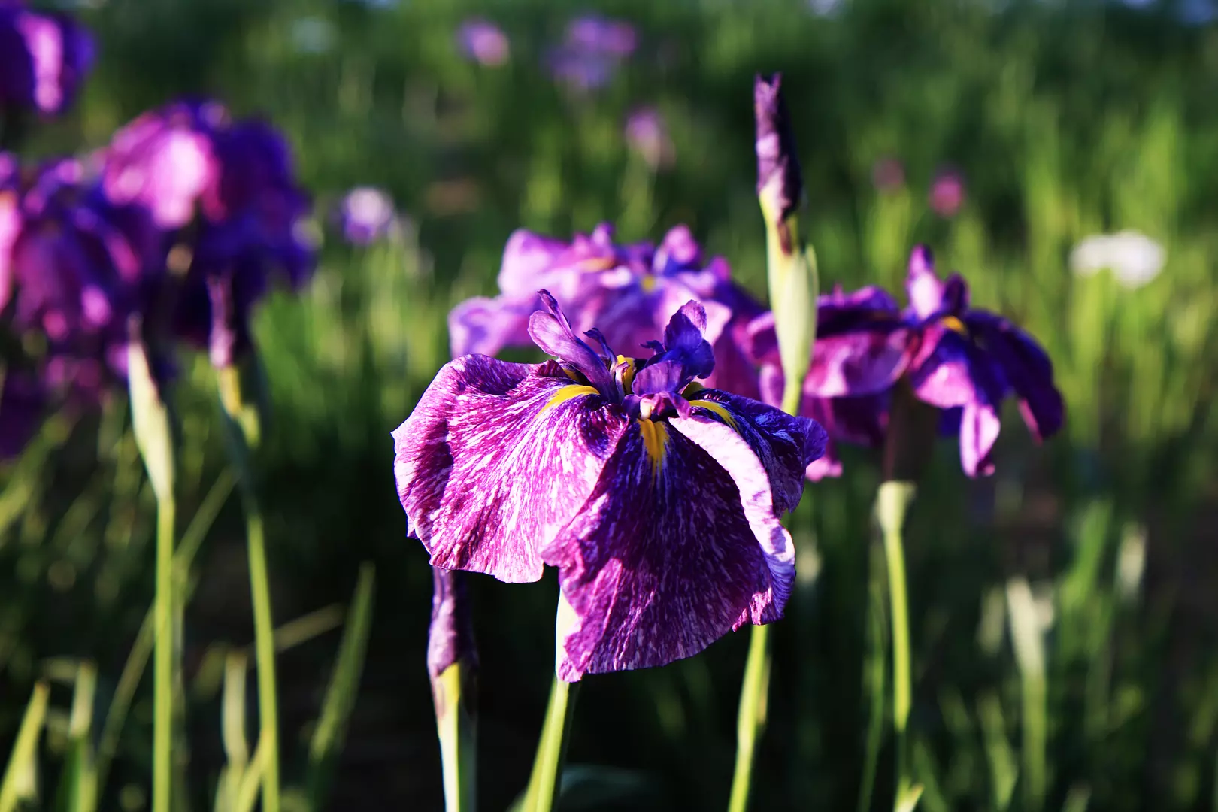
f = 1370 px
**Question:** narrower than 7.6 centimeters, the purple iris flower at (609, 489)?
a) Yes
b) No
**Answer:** b

